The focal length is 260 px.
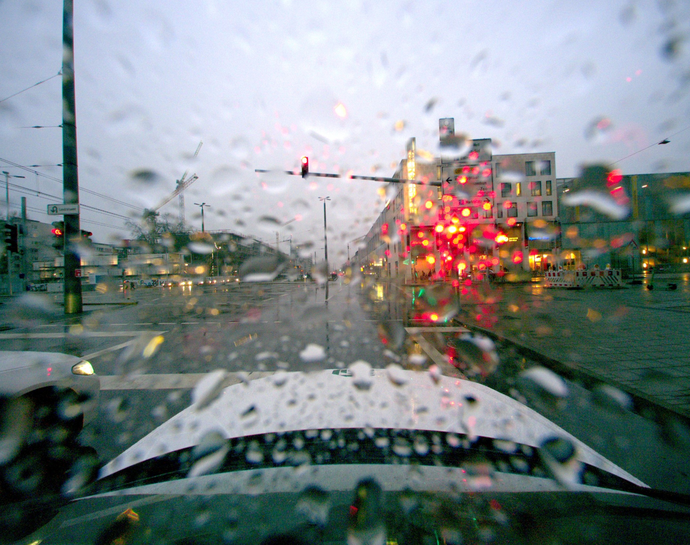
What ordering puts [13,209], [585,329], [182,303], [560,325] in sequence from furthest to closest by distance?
[182,303]
[13,209]
[560,325]
[585,329]

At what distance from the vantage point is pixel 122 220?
11085mm

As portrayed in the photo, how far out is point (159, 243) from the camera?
75.5 metres

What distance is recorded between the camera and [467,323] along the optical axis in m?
7.16

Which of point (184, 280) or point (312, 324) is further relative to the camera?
point (184, 280)

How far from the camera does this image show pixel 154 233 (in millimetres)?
75541

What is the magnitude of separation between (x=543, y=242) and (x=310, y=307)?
43.8 meters

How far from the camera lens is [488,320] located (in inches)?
295

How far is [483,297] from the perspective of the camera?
1267cm

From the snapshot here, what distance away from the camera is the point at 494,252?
44856mm

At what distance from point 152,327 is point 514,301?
12769mm

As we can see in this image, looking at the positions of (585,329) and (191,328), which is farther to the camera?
(191,328)

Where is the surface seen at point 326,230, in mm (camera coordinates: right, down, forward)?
(-4171, -7161, 46088)

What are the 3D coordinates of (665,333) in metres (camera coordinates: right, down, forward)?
(6.26, 1.22, 5.12)

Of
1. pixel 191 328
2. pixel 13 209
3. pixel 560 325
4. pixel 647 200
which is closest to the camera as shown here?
pixel 560 325

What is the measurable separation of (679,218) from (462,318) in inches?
2708

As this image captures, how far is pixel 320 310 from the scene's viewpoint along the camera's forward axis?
389 inches

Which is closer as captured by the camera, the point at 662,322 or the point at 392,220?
the point at 662,322

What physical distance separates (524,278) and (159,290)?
75532 millimetres

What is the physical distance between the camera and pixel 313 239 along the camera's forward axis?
1557 inches

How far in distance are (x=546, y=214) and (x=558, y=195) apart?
44.2m

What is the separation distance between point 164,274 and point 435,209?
75.8 meters

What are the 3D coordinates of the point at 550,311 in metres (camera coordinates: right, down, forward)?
(6.31, 1.26, 8.11)
